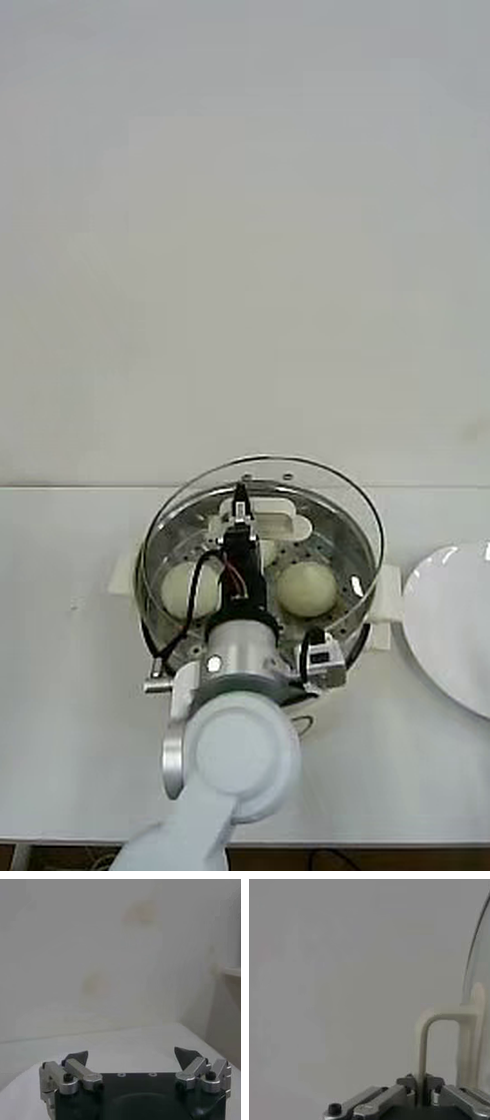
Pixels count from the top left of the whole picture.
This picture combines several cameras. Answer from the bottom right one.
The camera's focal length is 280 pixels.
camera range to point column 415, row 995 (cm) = 49.7
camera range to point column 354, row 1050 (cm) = 52.0
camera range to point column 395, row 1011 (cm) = 50.4
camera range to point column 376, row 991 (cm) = 50.4
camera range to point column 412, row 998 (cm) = 49.8
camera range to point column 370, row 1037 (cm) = 51.4
